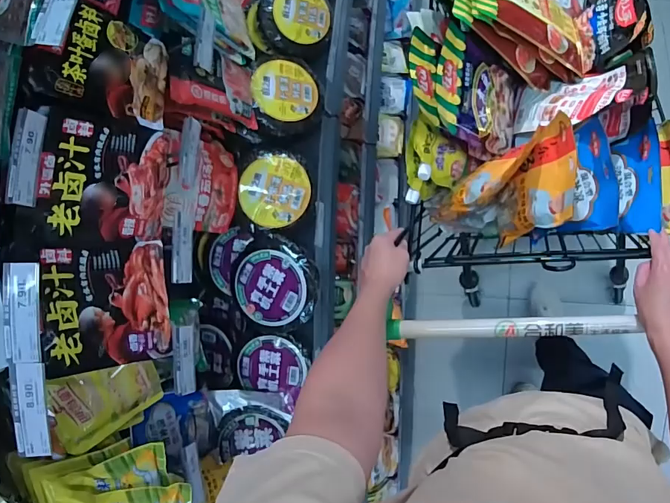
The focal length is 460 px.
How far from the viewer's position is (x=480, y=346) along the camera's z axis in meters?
1.47

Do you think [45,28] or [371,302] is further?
[371,302]

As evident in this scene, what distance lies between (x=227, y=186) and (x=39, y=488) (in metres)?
0.66

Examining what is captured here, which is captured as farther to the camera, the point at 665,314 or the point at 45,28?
the point at 665,314

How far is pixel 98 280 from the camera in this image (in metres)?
0.55

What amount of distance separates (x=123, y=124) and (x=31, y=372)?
1.138ft

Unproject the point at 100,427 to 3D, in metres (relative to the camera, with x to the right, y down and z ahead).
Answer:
(-0.355, 0.242, 0.575)

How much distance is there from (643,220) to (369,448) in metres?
0.51

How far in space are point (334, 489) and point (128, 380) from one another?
43.1 cm

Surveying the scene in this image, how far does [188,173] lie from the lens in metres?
0.64

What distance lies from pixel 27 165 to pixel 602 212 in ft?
2.45

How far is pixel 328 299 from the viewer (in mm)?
1016

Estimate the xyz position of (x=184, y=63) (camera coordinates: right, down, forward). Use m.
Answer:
(-0.281, -0.344, 0.757)

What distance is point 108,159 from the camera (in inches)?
21.94

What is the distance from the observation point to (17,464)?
0.49 m

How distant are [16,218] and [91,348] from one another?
0.19m

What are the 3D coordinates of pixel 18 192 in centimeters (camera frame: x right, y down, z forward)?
(-33.3, -7.1, 39.2)

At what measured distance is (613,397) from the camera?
544 millimetres

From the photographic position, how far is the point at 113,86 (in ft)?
1.84

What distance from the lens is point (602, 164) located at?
0.59 metres
